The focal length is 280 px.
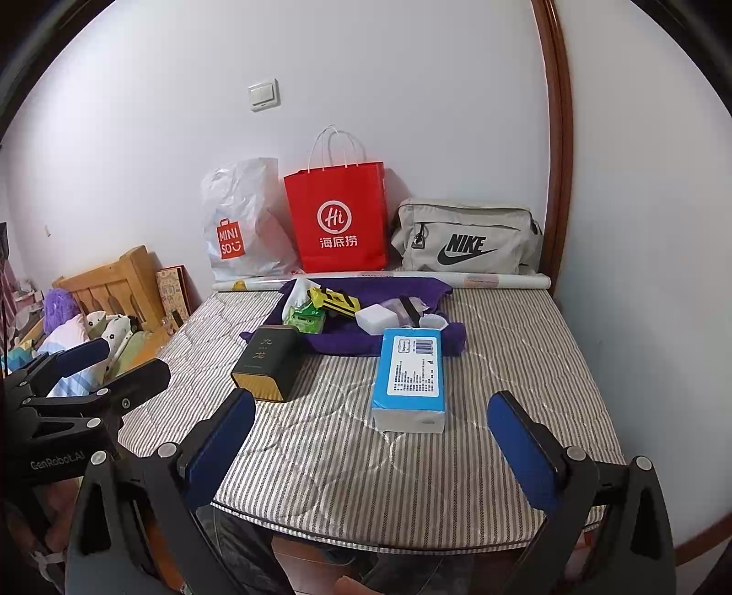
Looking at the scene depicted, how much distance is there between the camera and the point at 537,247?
2.421 feet

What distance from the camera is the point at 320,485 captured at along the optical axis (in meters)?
0.296

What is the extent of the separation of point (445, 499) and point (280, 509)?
7.80 inches

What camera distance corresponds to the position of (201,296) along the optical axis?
0.979 metres

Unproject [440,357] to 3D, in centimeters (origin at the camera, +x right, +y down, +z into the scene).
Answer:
(9.6, 6.4, 38.6)

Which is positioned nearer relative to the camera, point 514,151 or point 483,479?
point 483,479

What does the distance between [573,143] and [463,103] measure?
317 millimetres

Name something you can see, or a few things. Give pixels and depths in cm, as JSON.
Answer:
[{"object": "purple cloth", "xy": [352, 341], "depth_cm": 46.9}, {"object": "blue tissue pack", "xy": [412, 378], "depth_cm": 35.7}, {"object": "dark tin", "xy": [268, 362], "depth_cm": 39.6}, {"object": "white block", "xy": [378, 319], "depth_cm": 48.1}, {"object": "striped mattress", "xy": [412, 458], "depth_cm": 32.1}, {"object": "green pack", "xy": [305, 319], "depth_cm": 51.0}]

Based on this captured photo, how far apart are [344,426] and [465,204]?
0.547 meters

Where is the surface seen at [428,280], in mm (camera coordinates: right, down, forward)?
(124, -67, 604)

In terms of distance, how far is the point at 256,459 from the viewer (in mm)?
326

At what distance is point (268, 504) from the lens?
271mm

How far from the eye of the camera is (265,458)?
12.90 inches

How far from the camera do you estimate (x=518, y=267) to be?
636 millimetres

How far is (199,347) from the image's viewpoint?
0.537 m

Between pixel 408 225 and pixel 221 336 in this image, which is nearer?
pixel 221 336

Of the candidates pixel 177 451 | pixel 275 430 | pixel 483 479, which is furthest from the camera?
pixel 275 430

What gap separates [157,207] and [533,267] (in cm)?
133.2
